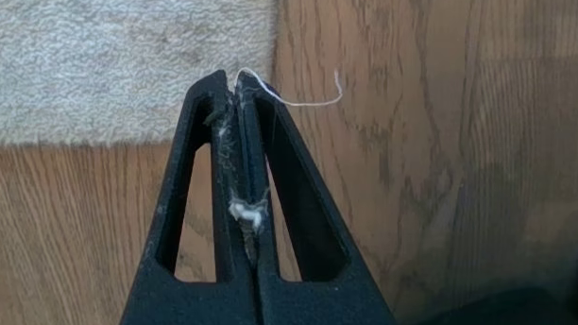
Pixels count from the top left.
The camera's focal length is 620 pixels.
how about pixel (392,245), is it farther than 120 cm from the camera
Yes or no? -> No.
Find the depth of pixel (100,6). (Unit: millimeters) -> 400
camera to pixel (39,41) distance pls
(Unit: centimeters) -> 40.8
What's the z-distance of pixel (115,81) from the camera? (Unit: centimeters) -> 41.8
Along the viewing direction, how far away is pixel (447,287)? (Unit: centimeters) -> 57.6
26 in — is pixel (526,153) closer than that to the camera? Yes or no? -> Yes.
